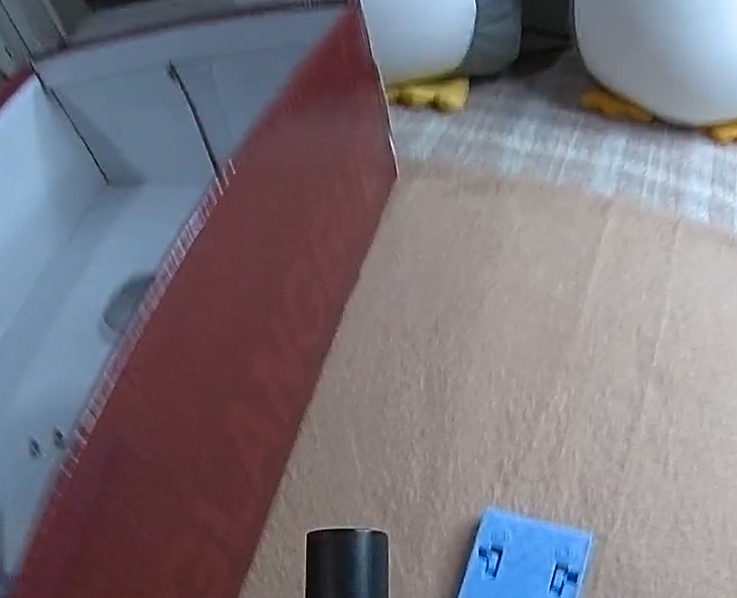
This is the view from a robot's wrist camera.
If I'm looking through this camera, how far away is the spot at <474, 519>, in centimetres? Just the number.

19.8

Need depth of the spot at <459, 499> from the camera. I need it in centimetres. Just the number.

20.4

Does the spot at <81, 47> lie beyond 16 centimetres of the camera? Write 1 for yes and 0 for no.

1

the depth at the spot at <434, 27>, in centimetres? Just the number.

32.8

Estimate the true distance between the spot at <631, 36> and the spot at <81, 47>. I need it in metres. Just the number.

0.283

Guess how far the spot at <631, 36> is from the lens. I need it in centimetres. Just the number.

29.0

